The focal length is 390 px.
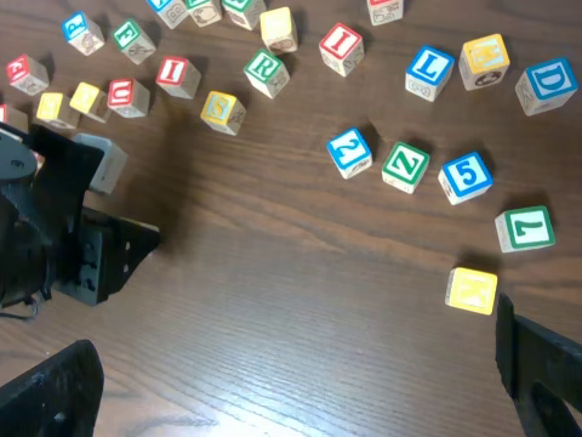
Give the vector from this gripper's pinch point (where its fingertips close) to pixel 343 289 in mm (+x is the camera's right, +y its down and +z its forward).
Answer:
(48, 29, 258)

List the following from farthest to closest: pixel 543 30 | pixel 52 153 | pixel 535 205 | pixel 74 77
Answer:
1. pixel 74 77
2. pixel 543 30
3. pixel 535 205
4. pixel 52 153

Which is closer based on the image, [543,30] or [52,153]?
[52,153]

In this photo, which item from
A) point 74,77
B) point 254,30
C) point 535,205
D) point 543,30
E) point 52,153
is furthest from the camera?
point 74,77

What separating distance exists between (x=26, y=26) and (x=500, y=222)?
2.012 ft

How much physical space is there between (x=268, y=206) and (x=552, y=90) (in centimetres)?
25.6

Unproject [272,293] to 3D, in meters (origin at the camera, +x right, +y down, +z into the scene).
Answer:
(-0.018, 0.070, 0.368)

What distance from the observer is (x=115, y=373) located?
394mm

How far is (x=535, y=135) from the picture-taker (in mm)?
336

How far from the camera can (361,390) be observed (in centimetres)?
33.5

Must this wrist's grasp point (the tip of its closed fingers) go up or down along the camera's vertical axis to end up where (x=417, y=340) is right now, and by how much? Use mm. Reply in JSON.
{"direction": "down", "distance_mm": 68}

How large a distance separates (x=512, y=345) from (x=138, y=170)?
41.0 centimetres

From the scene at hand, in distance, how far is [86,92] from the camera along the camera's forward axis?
16.76 inches

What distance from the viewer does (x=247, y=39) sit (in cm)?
42.3

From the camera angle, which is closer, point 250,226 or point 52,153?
point 52,153

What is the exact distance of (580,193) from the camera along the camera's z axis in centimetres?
32.0

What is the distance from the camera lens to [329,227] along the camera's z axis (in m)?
0.366

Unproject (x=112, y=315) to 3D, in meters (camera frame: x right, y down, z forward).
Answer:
(-0.187, 0.100, 0.407)

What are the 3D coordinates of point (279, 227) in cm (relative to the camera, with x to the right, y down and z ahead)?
(-1.1, 0.9, 37.8)

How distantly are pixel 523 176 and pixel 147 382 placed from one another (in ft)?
1.293

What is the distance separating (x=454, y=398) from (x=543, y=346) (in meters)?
0.278

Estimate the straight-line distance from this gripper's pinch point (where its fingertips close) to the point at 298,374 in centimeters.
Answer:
27.5

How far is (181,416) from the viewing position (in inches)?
14.53

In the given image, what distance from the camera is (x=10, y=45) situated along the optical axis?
51.3 cm

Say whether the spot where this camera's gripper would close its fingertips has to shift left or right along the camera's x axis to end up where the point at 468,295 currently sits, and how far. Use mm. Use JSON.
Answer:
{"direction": "right", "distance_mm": 136}

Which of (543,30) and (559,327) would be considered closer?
(559,327)

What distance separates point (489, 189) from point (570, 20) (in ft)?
0.554
